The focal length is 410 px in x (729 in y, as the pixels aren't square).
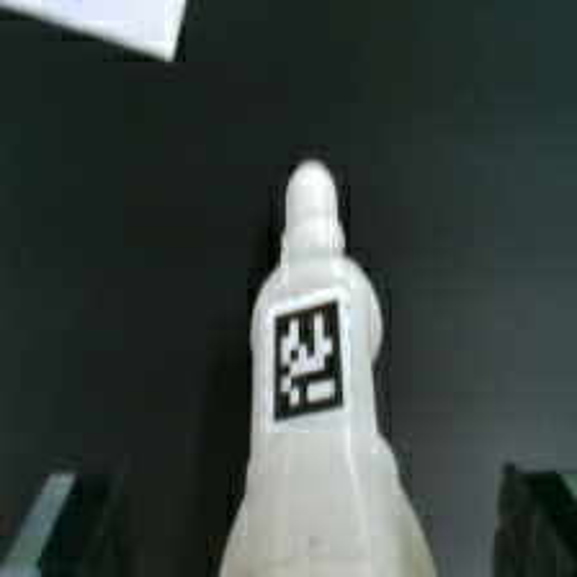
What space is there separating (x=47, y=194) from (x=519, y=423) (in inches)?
7.95

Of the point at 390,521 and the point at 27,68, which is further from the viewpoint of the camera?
the point at 27,68

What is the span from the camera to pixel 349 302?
0.413 feet

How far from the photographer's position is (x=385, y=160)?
0.629 feet

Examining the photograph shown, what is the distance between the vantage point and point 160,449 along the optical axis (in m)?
0.150

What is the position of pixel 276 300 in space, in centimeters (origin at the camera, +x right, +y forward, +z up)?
(-0.5, 13.0, -0.3)

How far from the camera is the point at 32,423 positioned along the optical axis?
149 mm

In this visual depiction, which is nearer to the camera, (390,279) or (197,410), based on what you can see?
(197,410)

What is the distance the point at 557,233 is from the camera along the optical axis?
0.189 meters

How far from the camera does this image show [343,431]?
110 mm

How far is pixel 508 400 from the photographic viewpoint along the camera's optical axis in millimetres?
166

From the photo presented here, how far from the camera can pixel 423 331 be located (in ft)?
0.560

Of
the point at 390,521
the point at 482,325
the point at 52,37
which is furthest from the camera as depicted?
the point at 52,37

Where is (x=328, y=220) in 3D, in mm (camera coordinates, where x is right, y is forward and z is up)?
(13, 147, 13)

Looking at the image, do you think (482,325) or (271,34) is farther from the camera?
(271,34)

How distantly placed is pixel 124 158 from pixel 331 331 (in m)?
0.111

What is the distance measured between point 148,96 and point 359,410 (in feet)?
0.442

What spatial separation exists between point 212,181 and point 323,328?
0.265 ft

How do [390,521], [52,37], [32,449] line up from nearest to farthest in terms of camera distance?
[390,521] → [32,449] → [52,37]

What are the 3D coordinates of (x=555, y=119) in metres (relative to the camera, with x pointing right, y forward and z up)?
(0.133, 0.206, 0.047)

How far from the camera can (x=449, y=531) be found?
150 mm

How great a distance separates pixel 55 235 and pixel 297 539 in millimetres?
132

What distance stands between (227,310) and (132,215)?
0.048m
